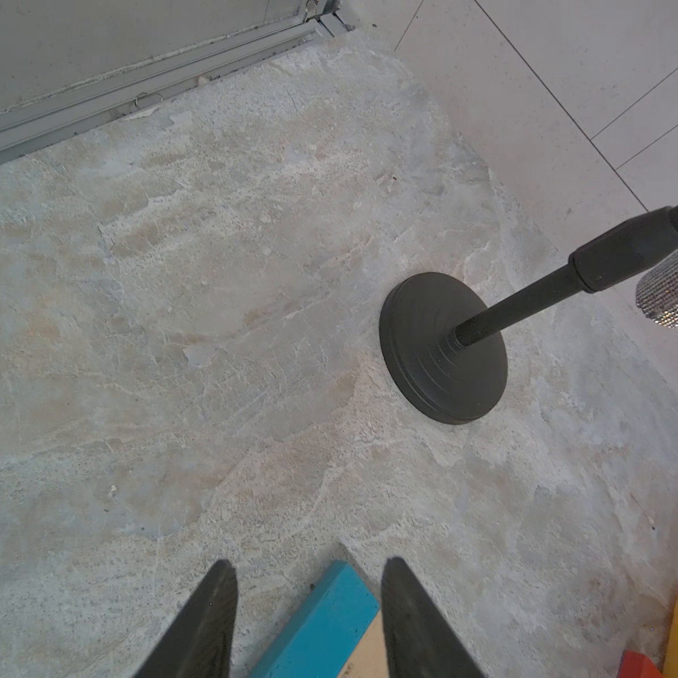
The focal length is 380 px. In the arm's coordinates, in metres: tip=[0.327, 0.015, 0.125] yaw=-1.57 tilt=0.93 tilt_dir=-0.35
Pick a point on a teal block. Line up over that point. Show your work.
Teal block: pixel (330, 616)
Where the gripper would land: (217, 545)
Error right in the picture: about 0.057 m
Error up in the picture: about -0.031 m
Picture right, in the arm's axes = (cos(yaw), sin(yaw)) = (cos(-1.57), sin(-1.57)) = (0.001, -1.000)
Picture up, in the arm's axes = (-sin(yaw), cos(yaw)) = (1.000, 0.001)
Move = error right * picture right + error up * picture up = 0.057 * (0.001, -1.000) + (-0.031) * (1.000, 0.001) = (-0.031, -0.057) m
Goal = tip + move = (0.327, 0.015) + (-0.031, -0.057) = (0.296, -0.042) m
Length of the move = sqrt((-0.031)^2 + (-0.057)^2) = 0.065 m
Already lined up (within 0.02 m)? 0.065 >= 0.02, so no
